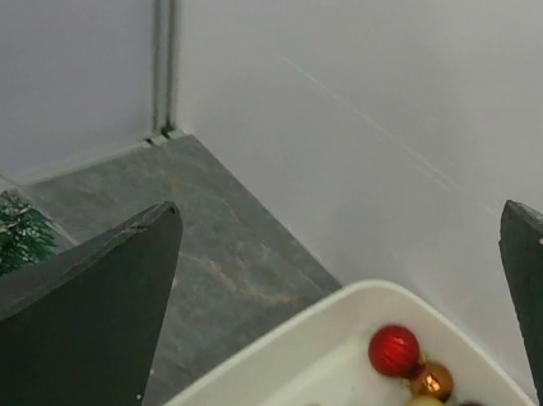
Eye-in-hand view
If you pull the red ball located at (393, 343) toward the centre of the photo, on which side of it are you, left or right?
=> Left
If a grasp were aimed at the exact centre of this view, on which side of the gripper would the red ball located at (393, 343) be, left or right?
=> Right
